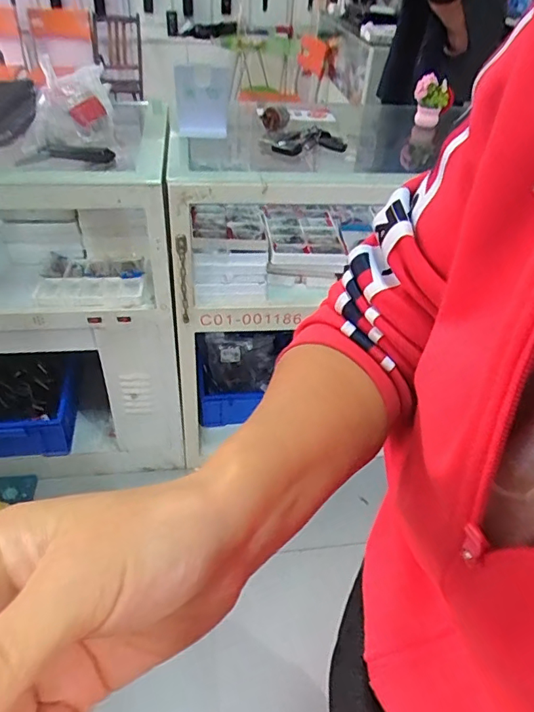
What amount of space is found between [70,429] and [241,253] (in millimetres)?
726

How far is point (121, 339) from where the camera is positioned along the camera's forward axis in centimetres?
114.1

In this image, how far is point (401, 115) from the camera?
5.916 feet

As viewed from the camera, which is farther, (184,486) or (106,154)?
(106,154)

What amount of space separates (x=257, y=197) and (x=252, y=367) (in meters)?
0.690

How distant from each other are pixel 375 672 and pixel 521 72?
0.364 m

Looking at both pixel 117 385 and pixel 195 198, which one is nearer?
pixel 195 198

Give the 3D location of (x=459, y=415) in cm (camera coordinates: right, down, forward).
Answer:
(7.9, 2.5, 20.9)

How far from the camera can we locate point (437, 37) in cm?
157.3

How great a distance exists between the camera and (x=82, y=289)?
110.0cm

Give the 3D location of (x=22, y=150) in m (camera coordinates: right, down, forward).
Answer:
(-0.431, -0.363, 0.898)

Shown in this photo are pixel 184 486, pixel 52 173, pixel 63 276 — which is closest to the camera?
pixel 184 486

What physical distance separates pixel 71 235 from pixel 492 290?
1.073 meters

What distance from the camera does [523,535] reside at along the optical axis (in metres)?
0.208

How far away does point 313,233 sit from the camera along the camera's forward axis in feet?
3.912

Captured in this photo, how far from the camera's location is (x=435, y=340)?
10.18 inches

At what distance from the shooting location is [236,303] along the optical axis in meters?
1.132

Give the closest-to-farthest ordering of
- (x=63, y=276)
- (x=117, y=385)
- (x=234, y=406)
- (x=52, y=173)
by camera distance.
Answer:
(x=52, y=173) → (x=63, y=276) → (x=117, y=385) → (x=234, y=406)

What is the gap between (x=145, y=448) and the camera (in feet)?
4.567

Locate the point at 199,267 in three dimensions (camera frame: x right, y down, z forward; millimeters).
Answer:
(-143, -186, 1072)

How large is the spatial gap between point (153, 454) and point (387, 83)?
1421mm

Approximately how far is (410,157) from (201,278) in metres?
0.648

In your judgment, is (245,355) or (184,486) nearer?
(184,486)
